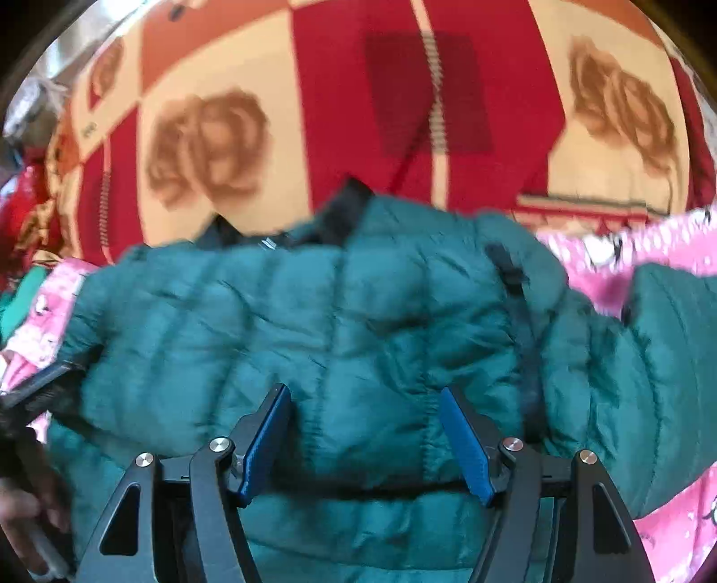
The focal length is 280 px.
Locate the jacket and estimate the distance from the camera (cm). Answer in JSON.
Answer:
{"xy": [336, 314], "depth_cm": 14.4}

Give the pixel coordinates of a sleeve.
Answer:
(663, 337)

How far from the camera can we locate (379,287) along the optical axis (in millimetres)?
148

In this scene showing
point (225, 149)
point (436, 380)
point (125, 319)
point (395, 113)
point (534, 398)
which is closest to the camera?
point (534, 398)

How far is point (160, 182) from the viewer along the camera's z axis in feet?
0.824

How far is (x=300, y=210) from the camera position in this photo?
245mm

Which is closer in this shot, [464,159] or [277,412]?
[277,412]

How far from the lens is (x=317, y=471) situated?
0.346ft

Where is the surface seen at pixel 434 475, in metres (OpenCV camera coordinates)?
(0.032, 0.068, 0.103)

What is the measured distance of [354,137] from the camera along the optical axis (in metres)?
0.209

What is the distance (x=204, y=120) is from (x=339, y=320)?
28.5 centimetres

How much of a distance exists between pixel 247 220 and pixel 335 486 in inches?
10.02

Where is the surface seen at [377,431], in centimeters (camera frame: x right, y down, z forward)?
(0.7, 4.9, 11.2)

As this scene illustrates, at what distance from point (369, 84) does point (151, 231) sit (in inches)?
12.59

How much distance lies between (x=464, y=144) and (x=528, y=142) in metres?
0.065

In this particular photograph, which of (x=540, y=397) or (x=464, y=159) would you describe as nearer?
(x=540, y=397)

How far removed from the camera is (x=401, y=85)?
18.1cm

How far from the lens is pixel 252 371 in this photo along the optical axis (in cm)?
12.7

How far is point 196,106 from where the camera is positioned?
20.5cm
